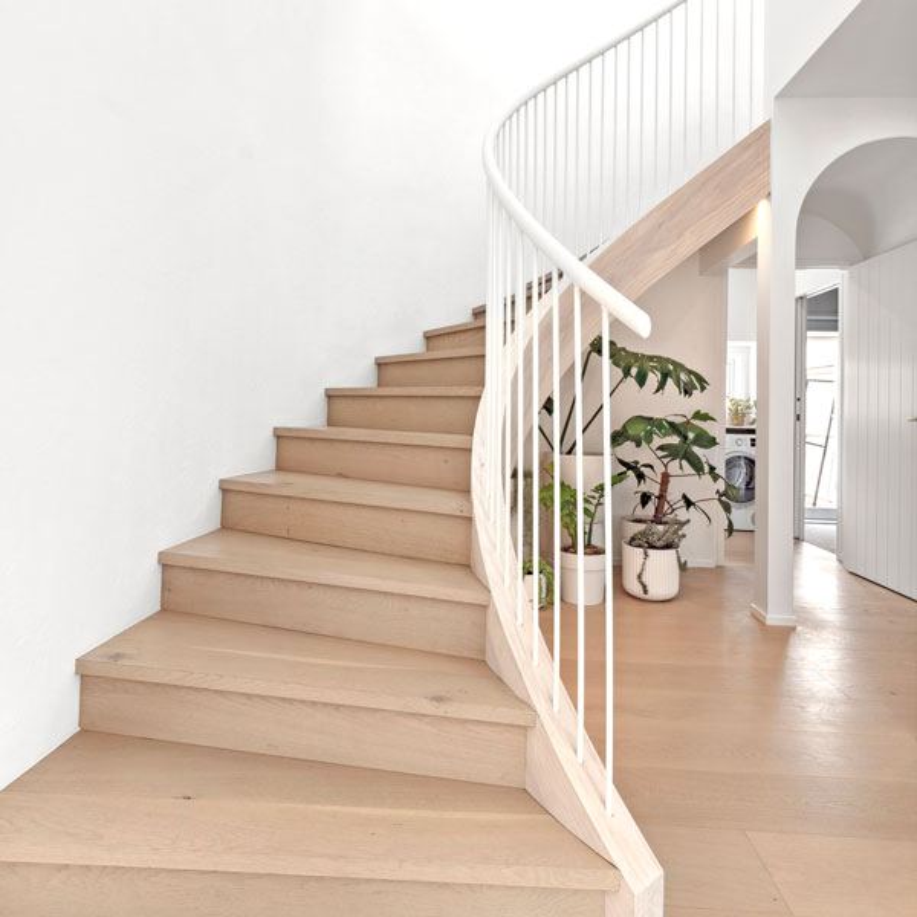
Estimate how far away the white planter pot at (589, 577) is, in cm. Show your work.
Edges: (585, 552), (585, 606)
Physical size ≈ 26.4 cm
Size in the image = 606 - 552 = 54 px
Focal length ≈ 640 px
Distance from the camera = focal length · physical size / size in the image = 640 · 26.4 / 54 = 312.9 cm
